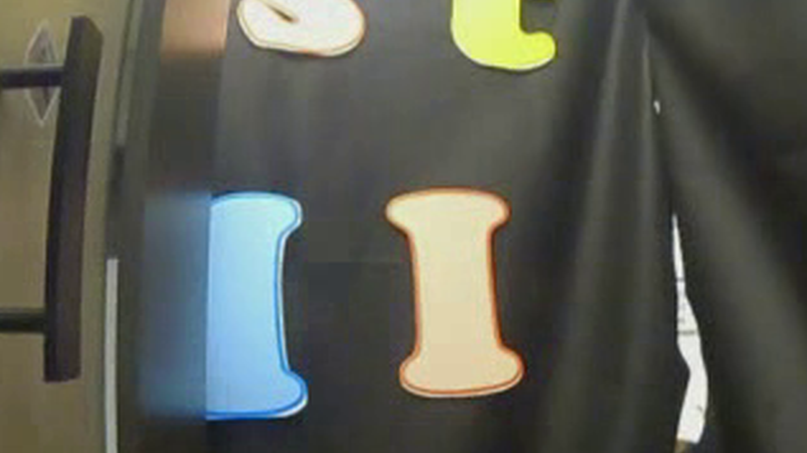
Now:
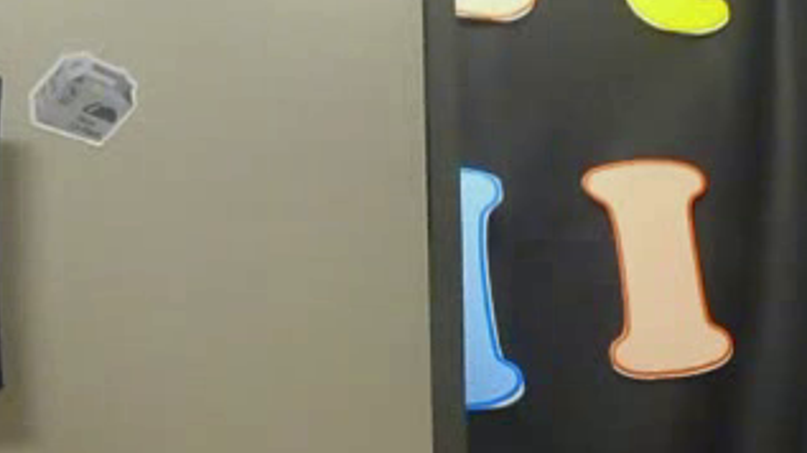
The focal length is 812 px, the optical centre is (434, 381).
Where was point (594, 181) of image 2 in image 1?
[396, 209]
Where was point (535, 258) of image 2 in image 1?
[332, 279]
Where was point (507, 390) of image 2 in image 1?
[285, 402]
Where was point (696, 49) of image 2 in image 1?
[518, 84]
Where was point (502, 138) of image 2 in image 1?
[313, 166]
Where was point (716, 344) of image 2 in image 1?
[507, 366]
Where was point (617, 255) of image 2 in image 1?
[413, 279]
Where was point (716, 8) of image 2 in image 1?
[543, 44]
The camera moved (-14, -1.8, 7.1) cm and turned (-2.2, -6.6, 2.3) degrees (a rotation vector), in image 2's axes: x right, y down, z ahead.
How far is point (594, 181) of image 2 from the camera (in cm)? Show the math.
In image 1: (396, 209)
Lens distortion: too large to triangulate
Estimated depth: about 96.3 cm
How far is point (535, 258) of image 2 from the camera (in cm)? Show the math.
In image 1: (332, 279)
Lens distortion: too large to triangulate
Estimated depth: about 94.3 cm
